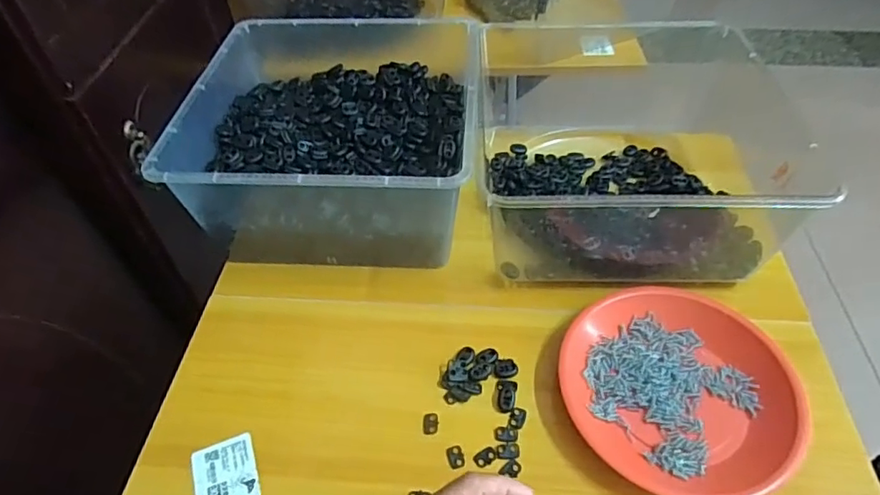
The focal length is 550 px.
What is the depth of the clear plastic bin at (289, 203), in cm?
62.5
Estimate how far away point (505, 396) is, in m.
0.483
